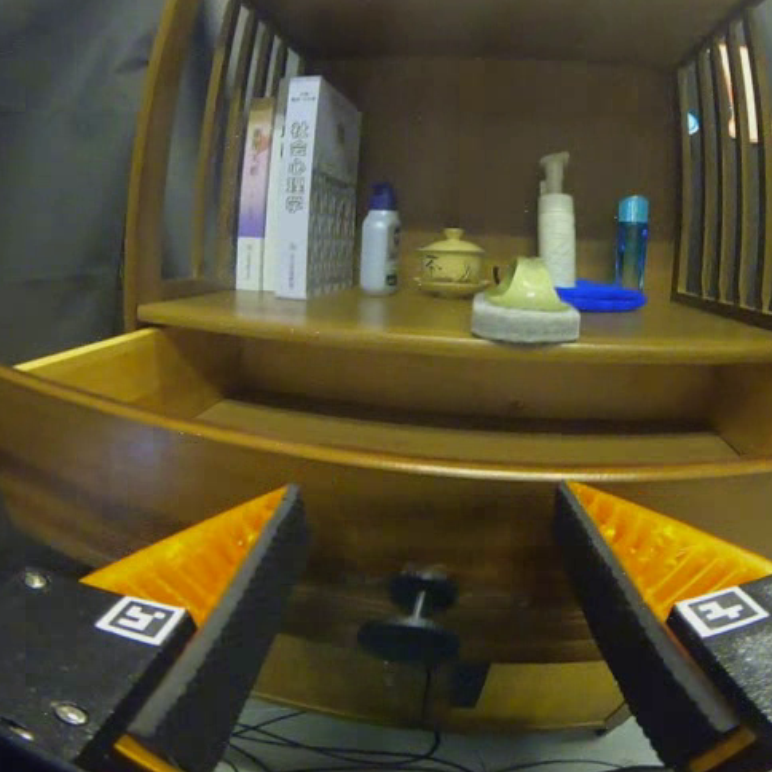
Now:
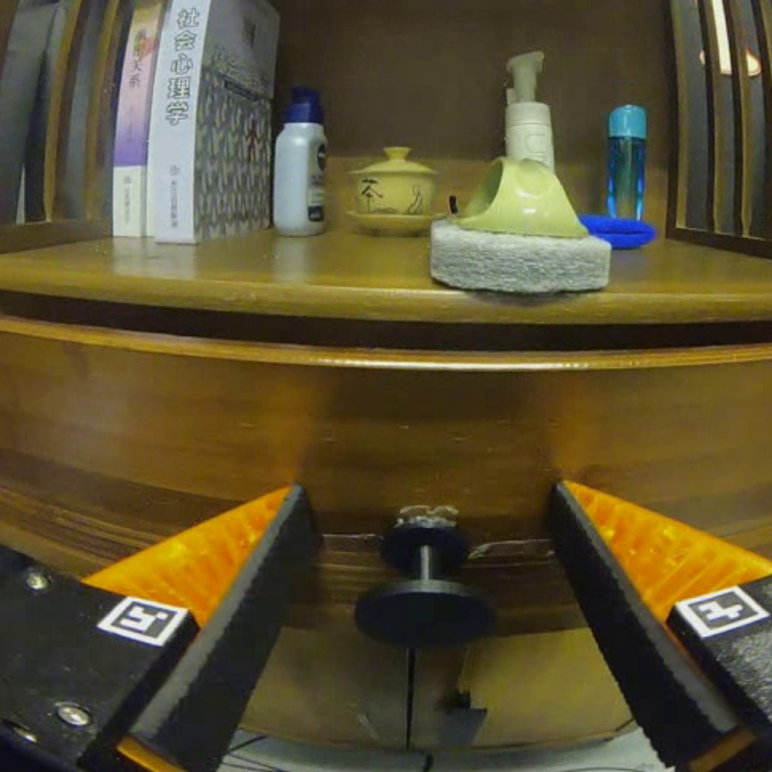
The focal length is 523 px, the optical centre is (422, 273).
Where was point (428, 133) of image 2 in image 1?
[480, 208]
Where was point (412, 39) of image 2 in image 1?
[467, 133]
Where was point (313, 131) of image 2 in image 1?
[390, 217]
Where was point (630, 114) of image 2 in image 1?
[635, 202]
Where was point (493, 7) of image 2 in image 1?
[533, 105]
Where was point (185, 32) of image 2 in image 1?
[298, 141]
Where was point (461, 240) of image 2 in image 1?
[488, 310]
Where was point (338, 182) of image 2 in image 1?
[409, 255]
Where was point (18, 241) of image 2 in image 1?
[178, 291]
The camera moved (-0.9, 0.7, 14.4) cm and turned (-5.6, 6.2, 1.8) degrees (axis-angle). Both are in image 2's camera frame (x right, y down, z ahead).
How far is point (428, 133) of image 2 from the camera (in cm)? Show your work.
Same point in image 1: (480, 208)
Lens distortion: too large to triangulate
Estimated depth ~ 52.5 cm
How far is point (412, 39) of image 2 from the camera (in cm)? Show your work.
Same point in image 1: (467, 133)
Lens distortion: too large to triangulate
Estimated depth ~ 50.9 cm
